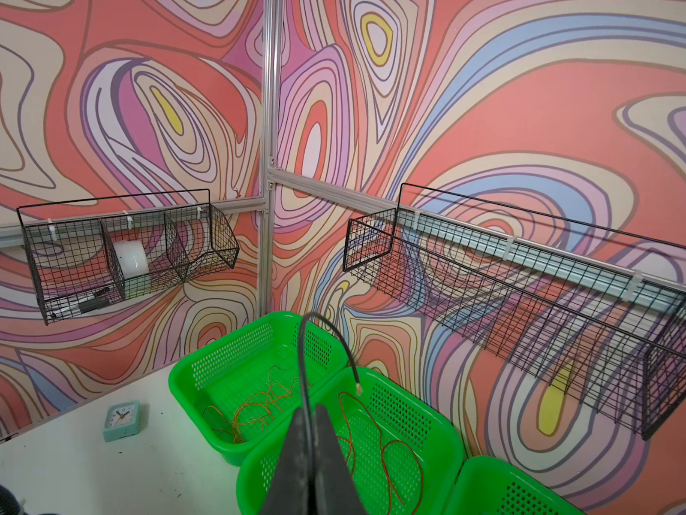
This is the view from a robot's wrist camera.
Find the real distance, not the image one, between the surface at 550,101 and the surface at 628,133. Give it in millimetres. No need to be exact. 96
Quick one: depth of the surface at 7,392 (millimetres)? No need to be exact. 513
Which is nearer to us in this shot, the surface at 614,125 or the surface at 266,198? surface at 614,125
How far would I have to move to get from the surface at 614,125 to the surface at 67,144 in a straight line (millimetres)? No need to be exact. 856
Which one is closer up, the surface at 378,132 or the surface at 550,101? surface at 550,101
Which is at a greater distance from the camera, the surface at 67,144 or the surface at 628,133? surface at 67,144
